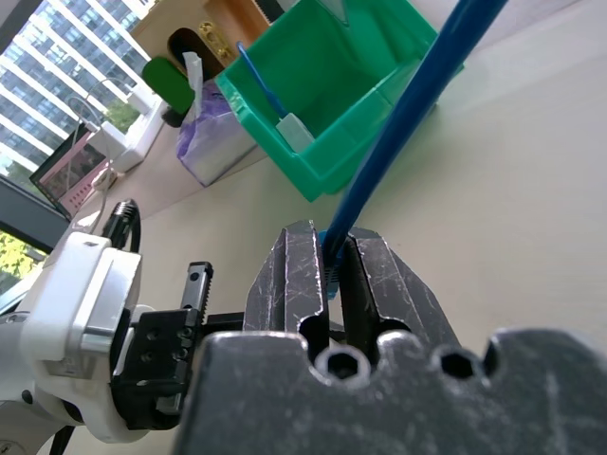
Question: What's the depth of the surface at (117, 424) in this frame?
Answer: Close to 160 mm.

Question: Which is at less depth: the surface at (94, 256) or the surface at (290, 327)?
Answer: The surface at (290, 327) sits closer.

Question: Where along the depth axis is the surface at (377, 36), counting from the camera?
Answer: The depth is 264 mm.

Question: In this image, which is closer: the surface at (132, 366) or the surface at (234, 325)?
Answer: The surface at (132, 366) is nearer.

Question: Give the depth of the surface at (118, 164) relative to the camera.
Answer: It's 611 mm away.

